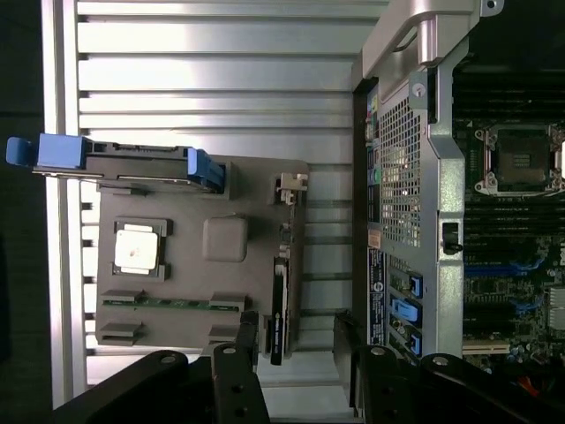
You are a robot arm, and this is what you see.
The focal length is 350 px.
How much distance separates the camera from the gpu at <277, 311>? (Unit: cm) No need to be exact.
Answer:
The depth is 30 centimeters.
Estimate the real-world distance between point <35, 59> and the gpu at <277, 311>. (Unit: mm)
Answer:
They're about 1376 millimeters apart.
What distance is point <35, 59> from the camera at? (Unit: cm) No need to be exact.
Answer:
Its depth is about 119 centimeters.
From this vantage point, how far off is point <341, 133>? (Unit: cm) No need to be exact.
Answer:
Its depth is about 38 centimeters.
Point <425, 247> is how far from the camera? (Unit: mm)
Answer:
It's 232 millimeters away.
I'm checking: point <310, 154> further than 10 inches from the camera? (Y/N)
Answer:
Y.
